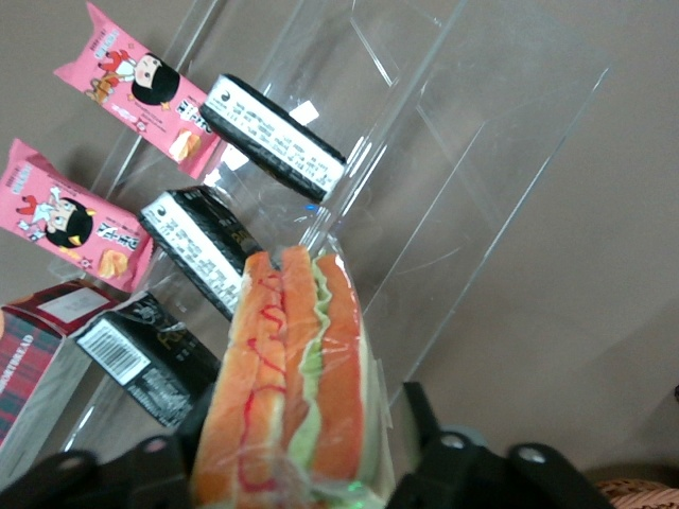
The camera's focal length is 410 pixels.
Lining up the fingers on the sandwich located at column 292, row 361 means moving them 0.3 in left and 0.8 in up.
